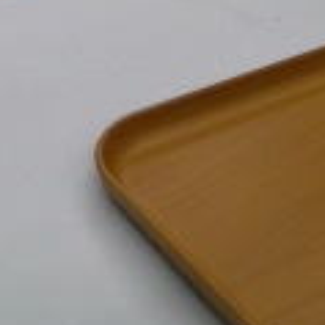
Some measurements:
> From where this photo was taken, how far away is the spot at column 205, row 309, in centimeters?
18.7 cm
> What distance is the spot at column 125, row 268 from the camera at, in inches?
7.9 in
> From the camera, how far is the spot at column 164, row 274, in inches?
7.8 in
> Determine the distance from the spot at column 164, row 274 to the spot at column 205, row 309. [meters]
0.019 m
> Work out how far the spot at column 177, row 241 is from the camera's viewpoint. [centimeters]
19.5 cm
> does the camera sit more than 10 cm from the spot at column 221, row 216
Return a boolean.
true
